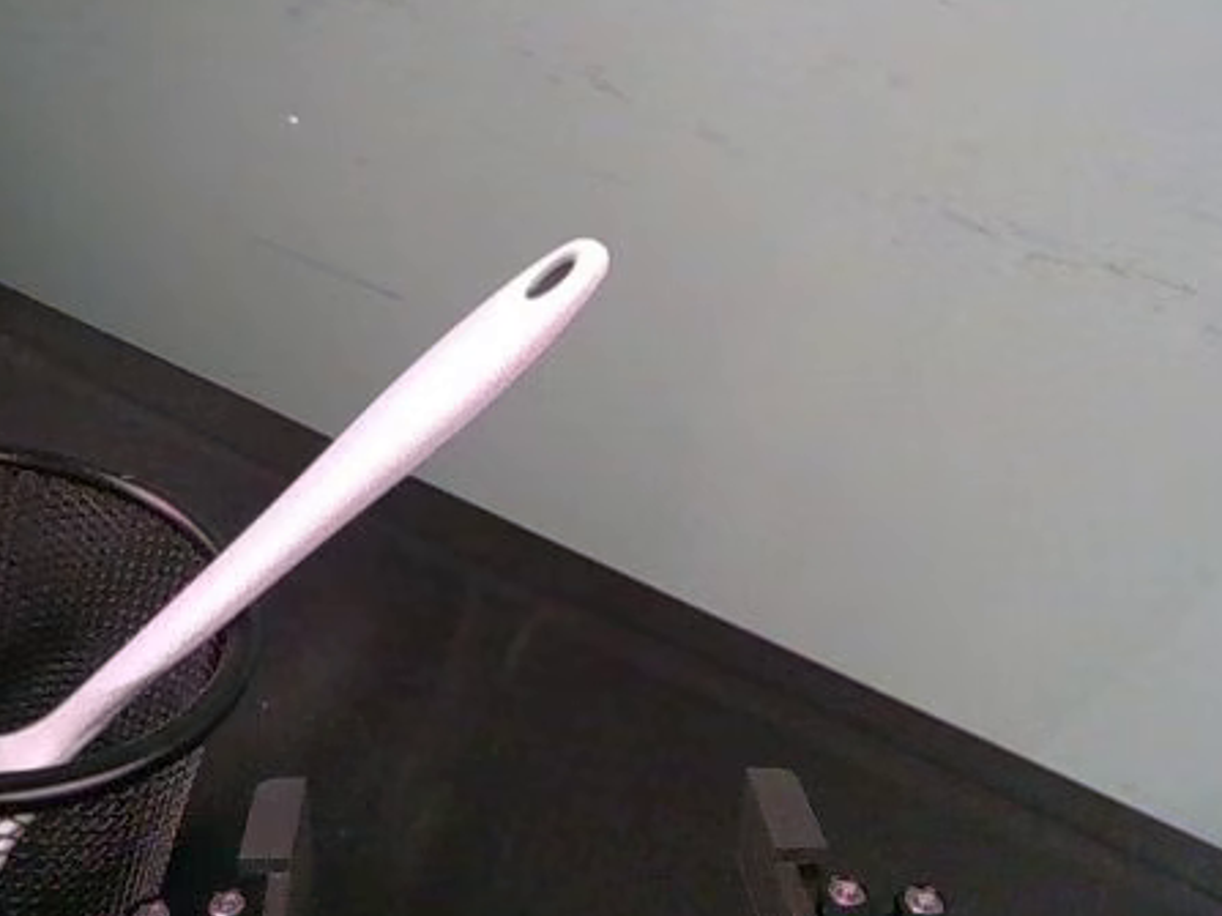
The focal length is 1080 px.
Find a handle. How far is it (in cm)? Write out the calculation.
Pixel: (512, 329)
Opposite edges: (47, 741), (604, 248)
Size in pixels = √((604 − 47)² + (741 − 248)²) = 744 px
Actual size ≈ 13.2 cm
Distance from the camera = focal length × actual size / size in pixels = 1080 × 13.2 / 744 = 19.2 cm
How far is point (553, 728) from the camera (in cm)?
34.7
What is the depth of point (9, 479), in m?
0.209
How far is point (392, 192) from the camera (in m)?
0.733
